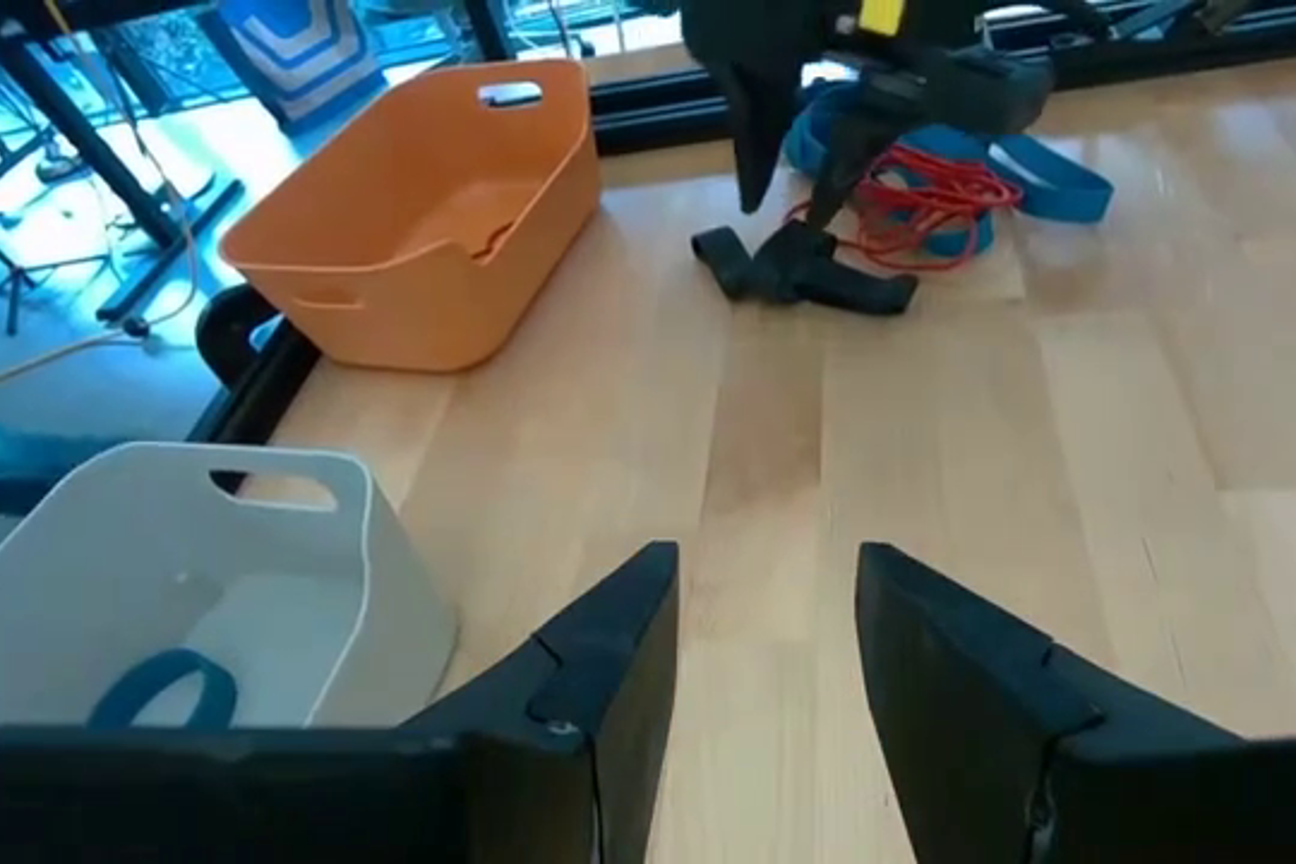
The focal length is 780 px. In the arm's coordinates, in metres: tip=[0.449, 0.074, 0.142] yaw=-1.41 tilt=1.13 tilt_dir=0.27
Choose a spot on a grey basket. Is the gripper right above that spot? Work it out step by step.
Grey basket: pixel (171, 627)
Spot straight below the gripper: below the picture
Gap right in the picture ≈ -0.263 m
Gap up in the picture ≈ 0.101 m
Picture right, in the arm's axes = (cos(yaw), sin(yaw)) = (cos(-1.41), sin(-1.41)) = (0.160, -0.987)
Picture up, in the arm's axes = (-sin(yaw), cos(yaw)) = (0.987, 0.160)
Move = gap right · picture right + gap up · picture up = -0.263 · (0.160, -0.987) + 0.101 · (0.987, 0.160) = (0.058, 0.276) m
New position = tip + move = (0.449, 0.074) + (0.058, 0.276) = (0.507, 0.350) m
Length of the move = √(0.058² + 0.276²) = 0.282 m
Lined up (within 0.02 m)? 0.282 ≥ 0.02, so no
